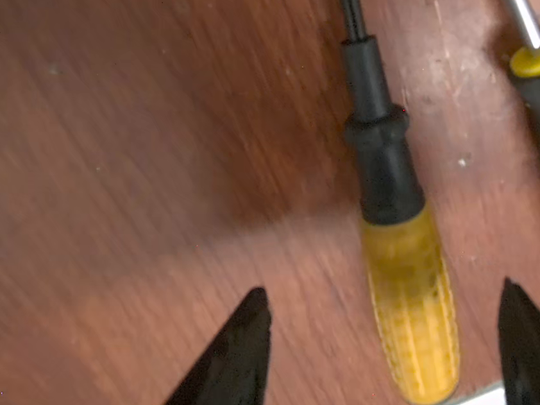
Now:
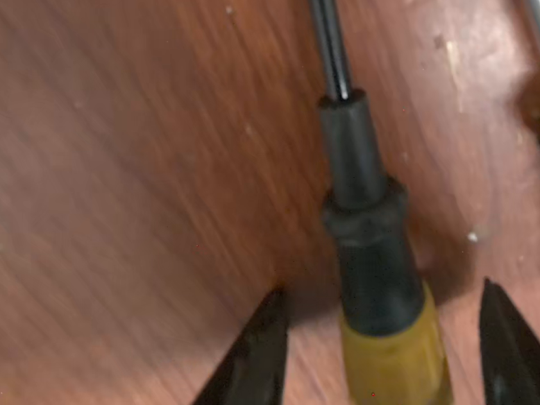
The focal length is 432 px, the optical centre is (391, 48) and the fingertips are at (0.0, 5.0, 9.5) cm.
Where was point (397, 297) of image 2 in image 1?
[404, 194]
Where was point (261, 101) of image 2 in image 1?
[297, 48]
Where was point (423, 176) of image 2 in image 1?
[421, 110]
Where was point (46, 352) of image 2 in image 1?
[126, 260]
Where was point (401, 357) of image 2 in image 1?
[408, 240]
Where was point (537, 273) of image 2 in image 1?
[516, 195]
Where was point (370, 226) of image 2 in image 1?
[379, 136]
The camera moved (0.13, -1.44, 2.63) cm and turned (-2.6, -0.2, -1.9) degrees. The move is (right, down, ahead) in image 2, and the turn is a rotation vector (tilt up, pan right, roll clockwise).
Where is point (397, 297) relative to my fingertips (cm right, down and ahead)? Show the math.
Same point in image 1: (404, 194)
Lens distortion: small
Corrected for the turn = (404, 194) rotated by (2.6, 0.2, 1.9) degrees = (401, 173)
Shift in y = 173 − 297 = -124 px
Pixels from centre = 173 − 48 = 125 px
Depth = (focal length × move down − pixels from centre × move ahead) / shift = (432 × (-1.44) − 125 × 2.63) / (-124) = (-622.08 − 328.75) / (-124) = -950.83 / (-124) = 7.7 cm
Right of the camera ≈ 0.1 cm
Down from the camera ≈ 4.1 cm
Offset = (right, down, depth) − fingertips = (0.1, 4.1, 7.7) − (0.0, 5.0, 9.5) = (0.1, -0.9, -1.8) cm
Between the fingers? maybe
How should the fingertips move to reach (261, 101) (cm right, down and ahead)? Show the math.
Same point in image 1: (297, 48)
Lens distortion: small
Corrected for the turn = (297, 48) rotated by (2.6, 0.2, 1.9) degrees = (299, 25)
Shift in y = 25 − 101 = -76 px
Pixels from centre = 25 − 48 = -23 px
Depth = (focal length × move down − pixels from centre × move ahead) / shift = (432 × (-1.44) − (-23) × 2.63) / (-76) = (-622.08 − (-60.49)) / (-76) = -561.59 / (-76) = 7.4 cm
Right of the camera = (x − centre x) × depth / focal length = (261 − 391) × 7.4 / 432 = -2.2 cm
Down from the camera = (y − centre y) × depth / focal length = (101 − 48) × 7.4 / 432 = 0.9 cm
Offset = (right, down, depth) − fingertips = (-2.2, 0.9, 7.4) − (0.0, 5.0, 9.5) = (-2.2, -4.1, -2.1) cm
Between the fingers? no
